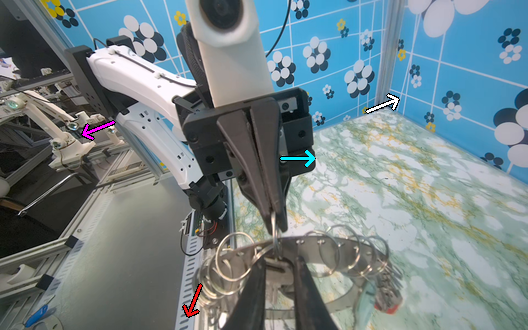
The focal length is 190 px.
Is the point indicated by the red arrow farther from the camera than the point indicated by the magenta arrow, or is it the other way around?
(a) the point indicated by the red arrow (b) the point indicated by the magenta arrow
b
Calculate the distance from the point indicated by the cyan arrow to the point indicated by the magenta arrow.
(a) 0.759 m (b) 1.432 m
b
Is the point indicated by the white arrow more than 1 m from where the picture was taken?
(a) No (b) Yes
a
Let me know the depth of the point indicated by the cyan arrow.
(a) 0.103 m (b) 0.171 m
b
